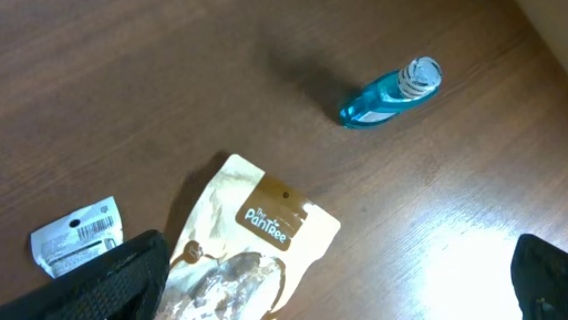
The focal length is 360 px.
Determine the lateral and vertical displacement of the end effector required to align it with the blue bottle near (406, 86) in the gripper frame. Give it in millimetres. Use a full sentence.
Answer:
Aligning the claw with the blue bottle near (406, 86) in the gripper's frame takes 60 mm right and 38 mm down.
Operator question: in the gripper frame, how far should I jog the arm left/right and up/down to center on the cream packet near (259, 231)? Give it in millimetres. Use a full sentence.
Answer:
In the gripper frame, pointing the fingers straight at the cream packet near (259, 231) calls for a shift of 87 mm left and 201 mm down.
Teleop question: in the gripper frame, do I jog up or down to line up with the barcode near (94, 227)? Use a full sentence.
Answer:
To aim directly at the barcode near (94, 227), the end effector must shift, in its own frame, down.
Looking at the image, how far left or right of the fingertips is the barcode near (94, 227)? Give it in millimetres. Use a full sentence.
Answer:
The lateral shift required before the jaws line up with the barcode near (94, 227) is 258 mm left.
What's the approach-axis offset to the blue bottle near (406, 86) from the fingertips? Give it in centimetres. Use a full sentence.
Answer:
The blue bottle near (406, 86) lies ahead of the gripper tips, along the gripper axis, by 23.9 cm.
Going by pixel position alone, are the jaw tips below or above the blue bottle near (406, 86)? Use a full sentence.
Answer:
The jaw tips appear below the blue bottle near (406, 86) in the image.
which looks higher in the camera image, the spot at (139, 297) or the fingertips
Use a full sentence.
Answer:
In the camera image, the fingertips appear higher than the spot at (139, 297).
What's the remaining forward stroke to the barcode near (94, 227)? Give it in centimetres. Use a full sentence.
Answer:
Ignoring sideways offset, the barcode near (94, 227) is ahead of the fingertips along the tool axis by 21.9 cm.
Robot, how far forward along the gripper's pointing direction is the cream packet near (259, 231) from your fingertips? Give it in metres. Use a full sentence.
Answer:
Only counting the approach direction, the cream packet near (259, 231) is forward of the fingertip plane by 0.230 m.
